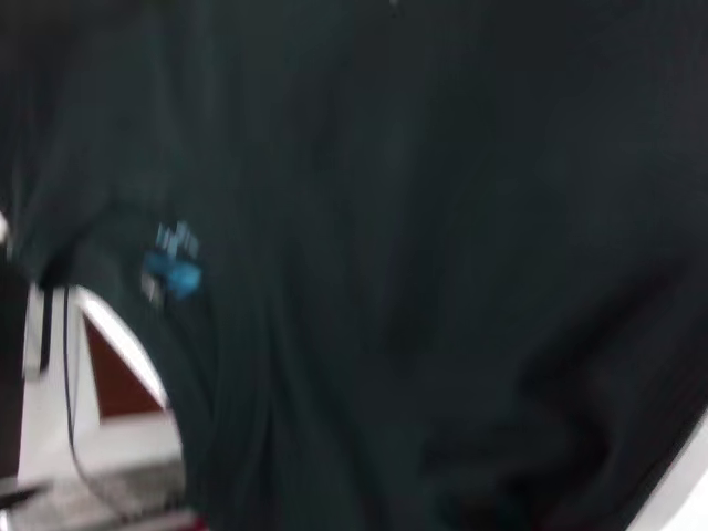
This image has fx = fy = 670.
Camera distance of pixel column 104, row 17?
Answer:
37.5 centimeters
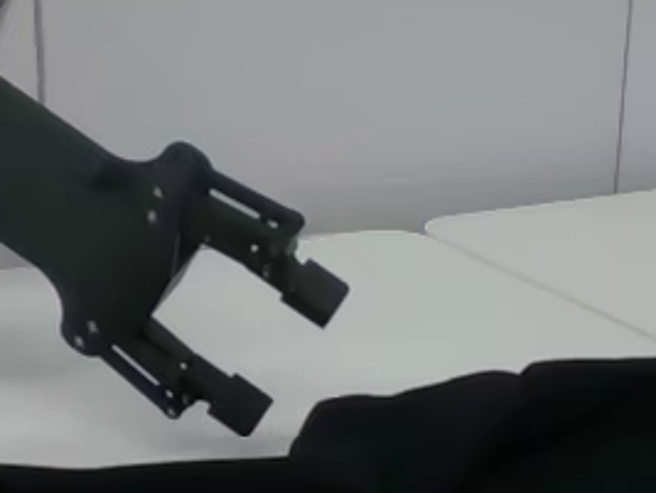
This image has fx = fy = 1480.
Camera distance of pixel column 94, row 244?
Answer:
53.0 centimeters
